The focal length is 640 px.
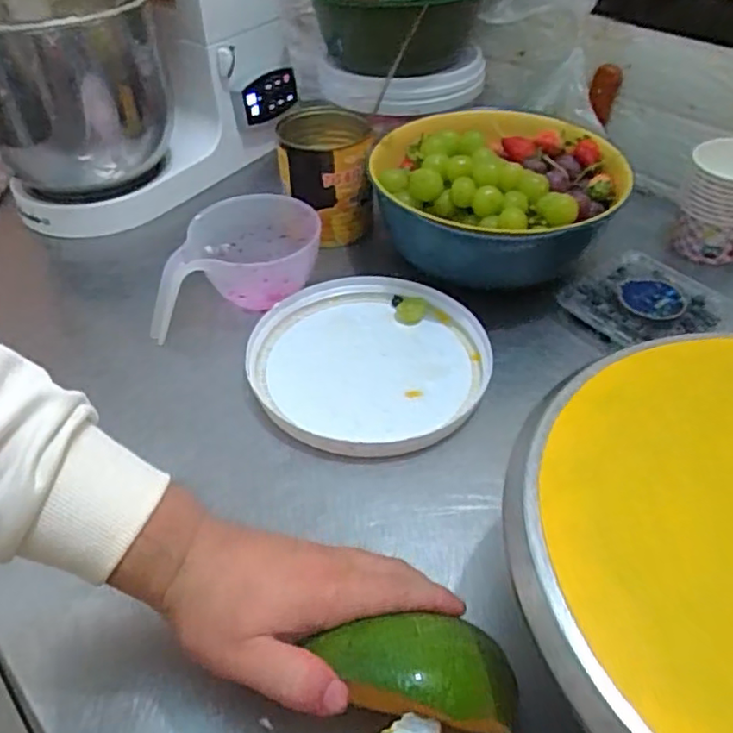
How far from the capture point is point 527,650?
0.381 meters

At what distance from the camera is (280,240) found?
0.647 m

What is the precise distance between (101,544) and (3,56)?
49.6cm

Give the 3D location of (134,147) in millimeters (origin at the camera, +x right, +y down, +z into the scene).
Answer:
(-253, -239, 696)

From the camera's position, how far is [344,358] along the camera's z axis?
1.888 feet

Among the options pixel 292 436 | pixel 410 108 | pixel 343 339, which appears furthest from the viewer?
pixel 410 108

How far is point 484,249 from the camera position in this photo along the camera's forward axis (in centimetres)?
55.5

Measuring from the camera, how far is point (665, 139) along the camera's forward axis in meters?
0.700

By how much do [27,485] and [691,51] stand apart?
711 millimetres

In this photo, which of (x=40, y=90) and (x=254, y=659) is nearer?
(x=254, y=659)

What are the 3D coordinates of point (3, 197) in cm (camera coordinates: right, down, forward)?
(-45.0, -20.9, 79.0)

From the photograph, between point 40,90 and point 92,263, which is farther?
point 92,263

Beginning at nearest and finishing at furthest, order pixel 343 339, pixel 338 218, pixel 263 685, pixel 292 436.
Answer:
pixel 263 685 → pixel 292 436 → pixel 343 339 → pixel 338 218

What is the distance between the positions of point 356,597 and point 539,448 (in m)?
0.120

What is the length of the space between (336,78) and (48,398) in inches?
23.49

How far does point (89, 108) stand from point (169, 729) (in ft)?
2.130

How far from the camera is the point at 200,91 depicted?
30.69 inches

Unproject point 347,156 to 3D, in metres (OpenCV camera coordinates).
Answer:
(-0.019, -0.207, 0.628)

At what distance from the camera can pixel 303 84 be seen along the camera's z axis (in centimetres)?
95.5

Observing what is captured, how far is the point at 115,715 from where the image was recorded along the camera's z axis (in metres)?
0.364

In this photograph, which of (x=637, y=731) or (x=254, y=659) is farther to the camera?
(x=254, y=659)

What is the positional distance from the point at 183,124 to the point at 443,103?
320 mm

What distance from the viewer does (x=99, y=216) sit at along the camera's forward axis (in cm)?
71.3
